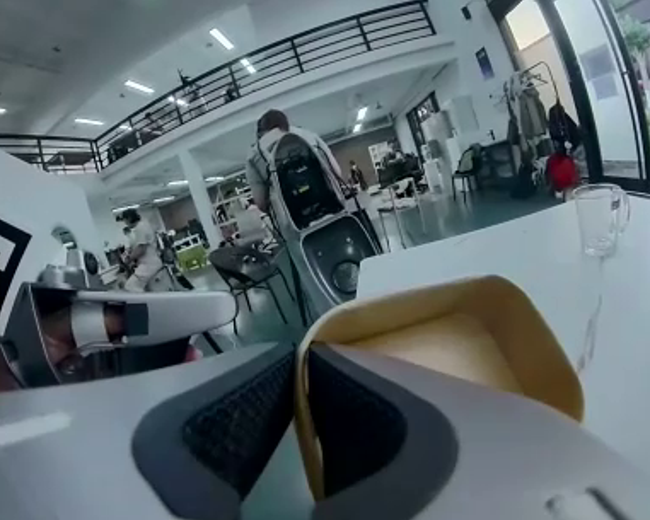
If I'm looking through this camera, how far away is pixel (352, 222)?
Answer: The camera is 4.2 ft from pixel (352, 222).
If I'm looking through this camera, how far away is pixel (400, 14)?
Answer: The camera is 11.0 ft from pixel (400, 14).
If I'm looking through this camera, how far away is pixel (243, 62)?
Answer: The camera is 12.8 ft from pixel (243, 62).
